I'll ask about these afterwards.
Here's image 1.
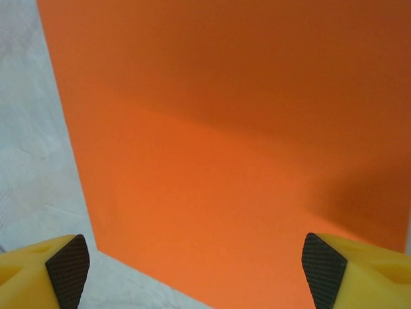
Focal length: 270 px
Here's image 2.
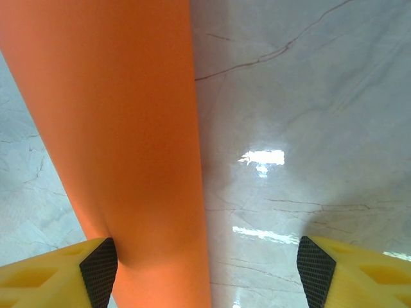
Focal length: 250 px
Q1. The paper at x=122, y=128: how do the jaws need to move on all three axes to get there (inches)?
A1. left by 1.0 in / up by 1.8 in / forward by 0.2 in

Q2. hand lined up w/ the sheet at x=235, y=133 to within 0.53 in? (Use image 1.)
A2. nope

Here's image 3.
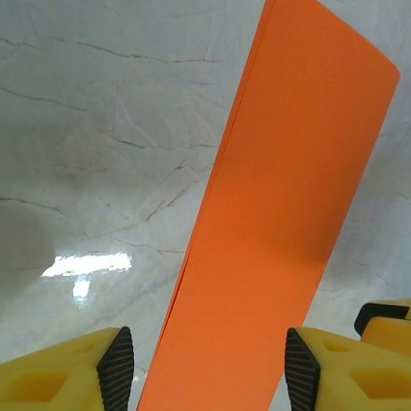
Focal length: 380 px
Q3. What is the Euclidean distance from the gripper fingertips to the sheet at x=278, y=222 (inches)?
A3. about 3.3 in

